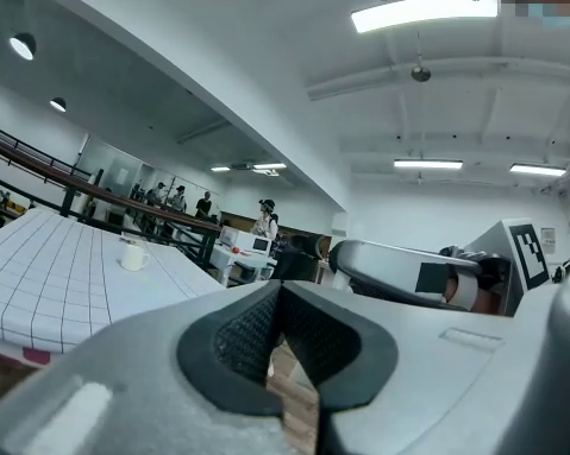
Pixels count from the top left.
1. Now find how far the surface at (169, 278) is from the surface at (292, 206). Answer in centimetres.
389.3
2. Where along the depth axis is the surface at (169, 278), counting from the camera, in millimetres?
743
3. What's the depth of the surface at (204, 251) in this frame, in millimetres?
1496
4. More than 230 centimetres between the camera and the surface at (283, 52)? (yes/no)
No.
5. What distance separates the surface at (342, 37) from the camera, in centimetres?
114.6
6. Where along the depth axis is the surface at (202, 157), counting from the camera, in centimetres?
441.4
